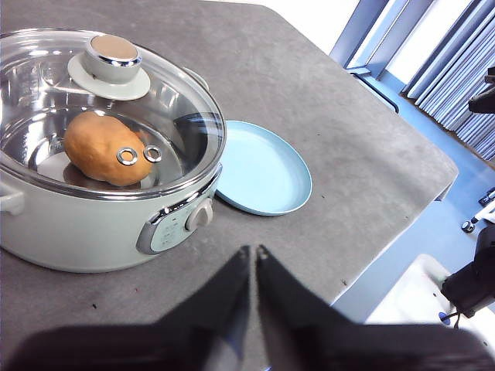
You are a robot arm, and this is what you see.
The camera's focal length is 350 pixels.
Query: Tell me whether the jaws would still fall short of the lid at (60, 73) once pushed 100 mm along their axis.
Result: yes
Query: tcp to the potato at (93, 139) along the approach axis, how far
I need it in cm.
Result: 23.1 cm
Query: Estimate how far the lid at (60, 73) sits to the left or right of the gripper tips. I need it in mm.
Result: left by 211 mm
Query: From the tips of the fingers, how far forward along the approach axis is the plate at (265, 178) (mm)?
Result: 421 mm
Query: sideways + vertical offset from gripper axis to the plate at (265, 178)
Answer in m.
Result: right by 0.020 m; down by 0.115 m
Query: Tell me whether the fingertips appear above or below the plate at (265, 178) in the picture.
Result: below
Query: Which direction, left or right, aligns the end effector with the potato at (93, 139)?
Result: left
